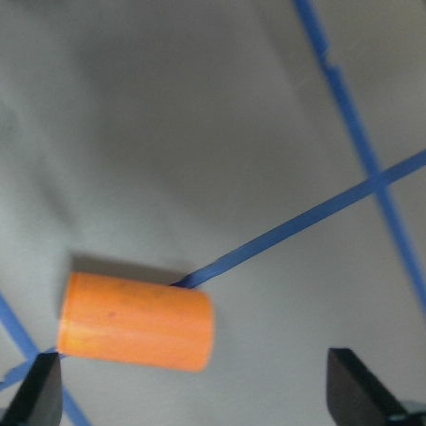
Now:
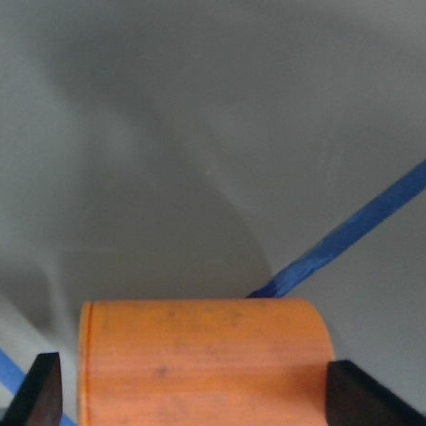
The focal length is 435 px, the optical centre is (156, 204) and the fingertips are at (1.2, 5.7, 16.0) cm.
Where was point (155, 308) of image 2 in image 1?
[113, 280]
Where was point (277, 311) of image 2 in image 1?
[184, 294]
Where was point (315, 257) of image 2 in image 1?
[217, 267]
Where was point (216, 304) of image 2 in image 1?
[149, 284]
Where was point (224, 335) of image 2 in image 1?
[151, 301]
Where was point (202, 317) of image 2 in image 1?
[139, 290]
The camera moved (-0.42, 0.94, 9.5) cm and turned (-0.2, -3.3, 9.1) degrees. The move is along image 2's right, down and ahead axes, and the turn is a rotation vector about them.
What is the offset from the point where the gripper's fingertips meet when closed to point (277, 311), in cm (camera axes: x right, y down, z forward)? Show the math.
Same point in image 1: (184, 294)
Lens distortion: small
Without the rotation = (184, 294) rotated by (0.2, 3.3, -9.1) degrees = (223, 285)
Shift in x = 223 − 277 = -54 px
Pixels from centre = 223 − 156 = 67 px
Depth = (focal length × move right − pixels from centre × move ahead) ÷ shift = (435 × (-0.42) − 67 × 9.5) ÷ (-54) = (-182.7 − 636.5) ÷ (-54) = -819.2 ÷ (-54) = 15.2 cm
Right of the camera = (x − centre x) × depth ÷ focal length = (277 − 156) × 15.2 ÷ 435 = 4.2 cm
Down from the camera = (y − centre y) × depth ÷ focal length = (311 − 204) × 15.2 ÷ 435 = 3.7 cm
Offset = (right, down, depth) − fingertips = (4.2, 3.7, 15.2) − (1.2, 5.7, 16.0) = (3.0, -2.0, -0.8) cm
Between the fingers? no
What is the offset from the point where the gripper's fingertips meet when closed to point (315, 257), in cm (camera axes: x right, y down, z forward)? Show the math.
Same point in image 1: (217, 267)
Lens distortion: small
Without the rotation = (217, 267) rotated by (0.2, 3.3, -9.1) degrees = (252, 254)
Shift in x = 252 − 315 = -63 px
Pixels from centre = 252 − 156 = 96 px
Depth = (focal length × move right − pixels from centre × move ahead) ÷ shift = (435 × (-0.42) − 96 × 9.5) ÷ (-63) = (-182.7 − 912) ÷ (-63) = -1094.7 ÷ (-63) = 17.4 cm
Right of the camera = (x − centre x) × depth ÷ focal length = (315 − 156) × 17.4 ÷ 435 = 6.4 cm
Down from the camera = (y − centre y) × depth ÷ focal length = (257 − 204) × 17.4 ÷ 435 = 2.1 cm
Offset = (right, down, depth) − fingertips = (6.4, 2.1, 17.4) − (1.2, 5.7, 16.0) = (5.2, -3.6, 1.4) cm
Between the fingers? no
